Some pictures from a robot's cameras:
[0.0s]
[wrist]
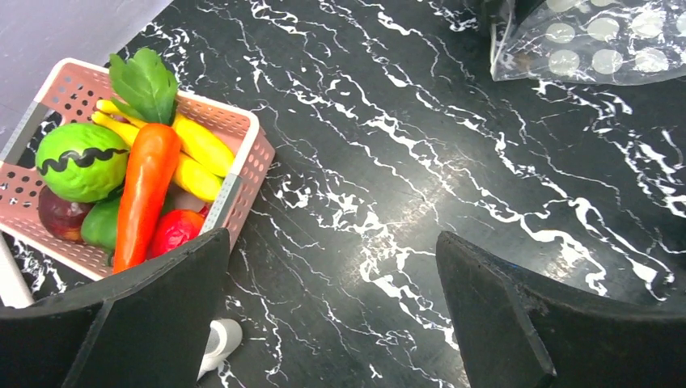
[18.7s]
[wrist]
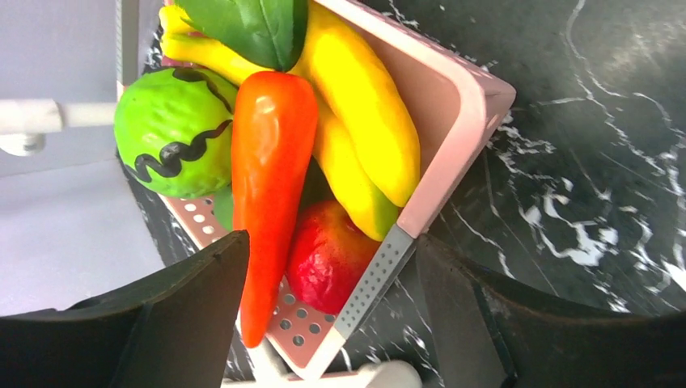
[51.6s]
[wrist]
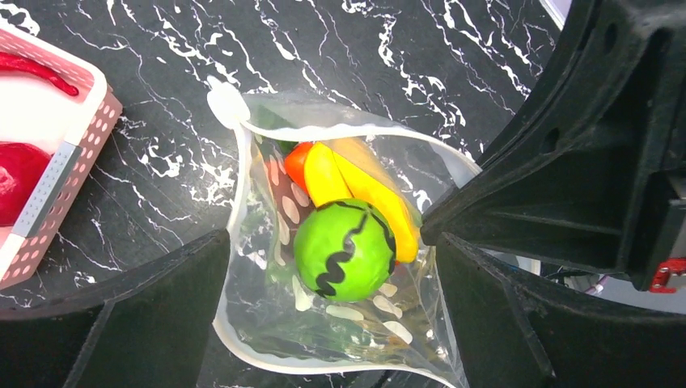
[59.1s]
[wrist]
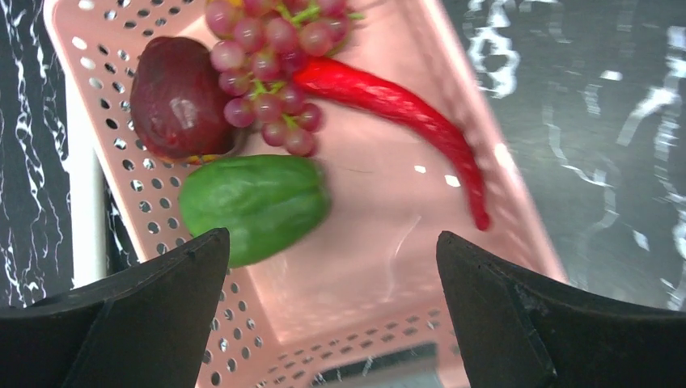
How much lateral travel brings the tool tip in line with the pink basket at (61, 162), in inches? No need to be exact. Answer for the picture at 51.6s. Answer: left 9 inches
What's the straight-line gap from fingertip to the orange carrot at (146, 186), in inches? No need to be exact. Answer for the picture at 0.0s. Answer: 11 inches
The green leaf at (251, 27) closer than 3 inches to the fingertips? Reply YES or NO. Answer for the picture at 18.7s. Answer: NO
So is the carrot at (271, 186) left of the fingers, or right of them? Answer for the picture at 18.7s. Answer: left
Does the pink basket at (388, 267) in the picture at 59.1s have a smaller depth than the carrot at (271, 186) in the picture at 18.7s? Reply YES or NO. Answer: NO
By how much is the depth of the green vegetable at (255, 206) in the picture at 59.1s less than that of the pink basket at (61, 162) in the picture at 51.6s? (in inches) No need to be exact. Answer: 3 inches
